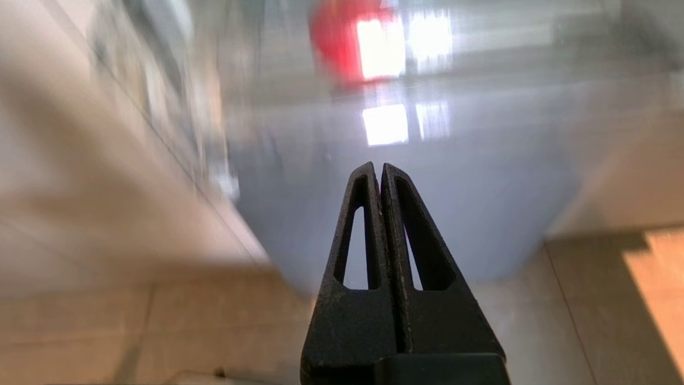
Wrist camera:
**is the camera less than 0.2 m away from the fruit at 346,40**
no

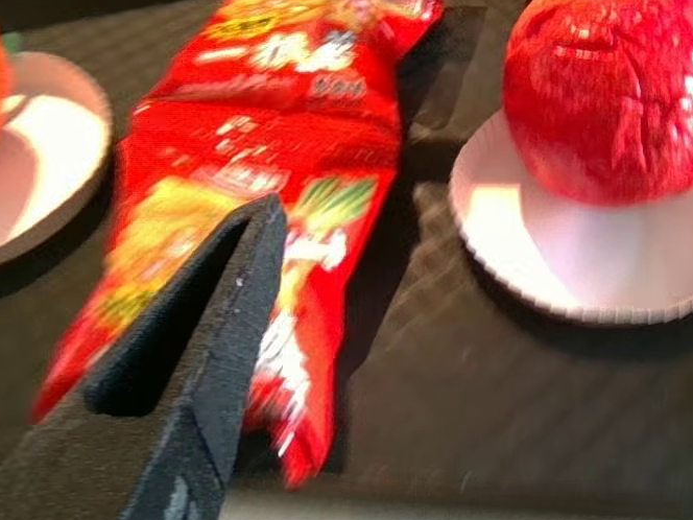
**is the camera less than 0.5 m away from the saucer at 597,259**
yes

